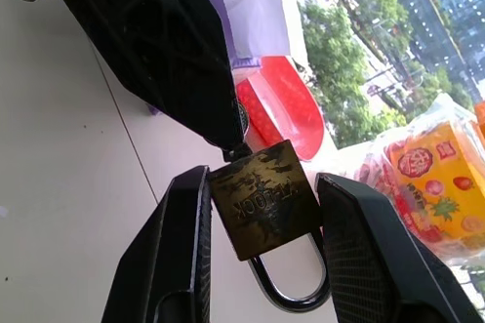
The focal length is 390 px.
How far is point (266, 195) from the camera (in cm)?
10.0
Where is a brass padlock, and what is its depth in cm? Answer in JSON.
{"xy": [266, 200], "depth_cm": 10.0}
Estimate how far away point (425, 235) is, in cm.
31.4
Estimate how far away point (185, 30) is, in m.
0.09
